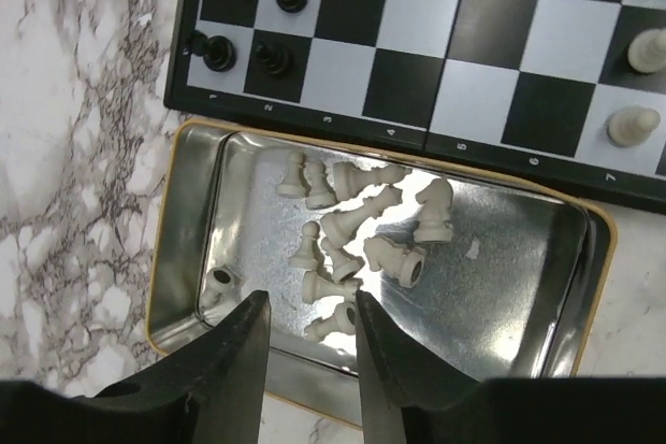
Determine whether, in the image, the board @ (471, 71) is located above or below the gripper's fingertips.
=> above
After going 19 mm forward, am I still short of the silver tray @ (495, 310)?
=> yes
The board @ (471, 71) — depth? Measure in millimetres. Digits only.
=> 204
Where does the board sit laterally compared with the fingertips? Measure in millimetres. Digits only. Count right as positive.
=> 68
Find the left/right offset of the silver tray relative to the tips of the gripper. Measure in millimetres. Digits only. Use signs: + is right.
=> 86
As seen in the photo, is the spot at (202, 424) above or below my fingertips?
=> below
